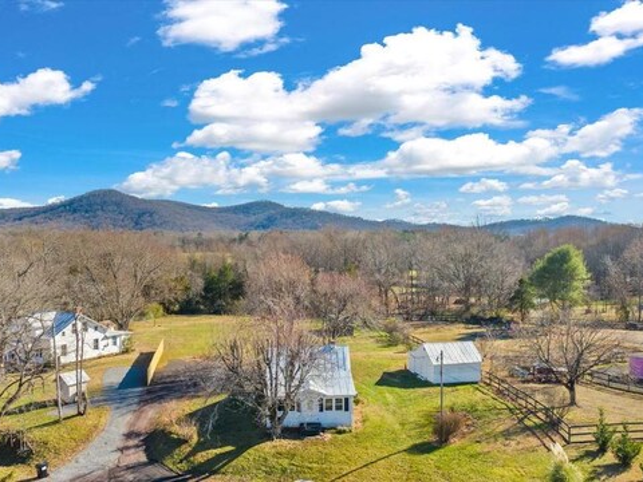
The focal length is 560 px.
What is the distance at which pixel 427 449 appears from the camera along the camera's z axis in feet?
94.0

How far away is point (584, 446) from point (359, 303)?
30.1 m

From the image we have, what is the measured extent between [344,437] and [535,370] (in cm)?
1806

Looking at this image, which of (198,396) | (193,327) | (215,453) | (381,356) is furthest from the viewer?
(193,327)

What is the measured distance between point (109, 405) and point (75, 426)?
13.8ft

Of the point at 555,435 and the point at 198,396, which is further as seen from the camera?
the point at 198,396

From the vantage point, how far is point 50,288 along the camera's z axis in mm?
55218

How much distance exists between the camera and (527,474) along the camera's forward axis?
1001 inches

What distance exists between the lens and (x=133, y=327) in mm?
67498

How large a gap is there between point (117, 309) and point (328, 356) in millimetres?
36509

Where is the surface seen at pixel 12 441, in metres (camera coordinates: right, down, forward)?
(-16.98, 11.02, 30.56)

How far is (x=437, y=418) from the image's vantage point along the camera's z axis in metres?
30.0

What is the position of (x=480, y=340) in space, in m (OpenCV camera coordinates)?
(15.18, 9.56, 53.15)

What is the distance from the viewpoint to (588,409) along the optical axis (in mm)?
33841

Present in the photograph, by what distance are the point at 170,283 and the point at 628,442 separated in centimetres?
6284

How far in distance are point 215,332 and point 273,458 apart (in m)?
33.2

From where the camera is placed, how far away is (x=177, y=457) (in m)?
28.9

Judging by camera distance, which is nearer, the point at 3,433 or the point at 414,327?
the point at 3,433

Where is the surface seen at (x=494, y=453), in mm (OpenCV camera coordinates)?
(8642, 10585, 27684)

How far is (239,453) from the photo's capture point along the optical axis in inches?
1132

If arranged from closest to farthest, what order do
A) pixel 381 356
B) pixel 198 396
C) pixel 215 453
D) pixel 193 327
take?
pixel 215 453 < pixel 198 396 < pixel 381 356 < pixel 193 327

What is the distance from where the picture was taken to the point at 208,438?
30153mm

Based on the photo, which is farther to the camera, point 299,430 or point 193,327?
point 193,327
